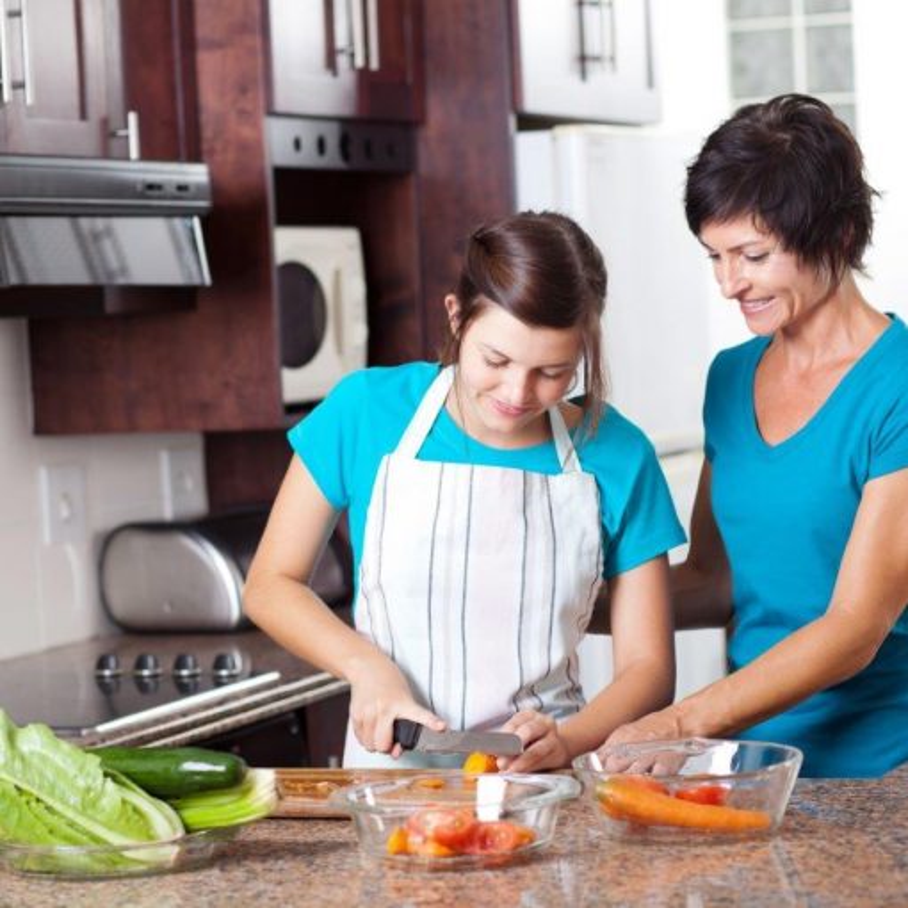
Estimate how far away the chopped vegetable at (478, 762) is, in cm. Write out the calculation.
Edges: (463, 767), (498, 767)
Physical size ≈ 3.2 cm
Apparent size = 498 - 463 = 35 px
Focal length ≈ 2990 px
Distance = focal length · physical size / apparent size = 2990 · 3.2 / 35 = 273.4 cm
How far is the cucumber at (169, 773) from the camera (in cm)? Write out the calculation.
Edges: (101, 764), (247, 766)
Physical size ≈ 12.7 cm
Apparent size = √((247 - 101)² + (766 - 764)²) = 146 px
Distance = focal length · physical size / apparent size = 2990 · 12.7 / 146 = 260.1 cm
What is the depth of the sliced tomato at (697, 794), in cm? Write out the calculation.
Edges: (676, 791), (726, 796)
Physical size ≈ 4.3 cm
Apparent size = √((726 - 676)² + (796 - 791)²) = 50 px
Distance = focal length · physical size / apparent size = 2990 · 4.3 / 50 = 257.1 cm
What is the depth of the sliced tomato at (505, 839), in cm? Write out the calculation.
Edges: (471, 842), (534, 839)
Physical size ≈ 5.3 cm
Apparent size = √((534 - 471)² + (842 - 839)²) = 63 px
Distance = focal length · physical size / apparent size = 2990 · 5.3 / 63 = 251.5 cm
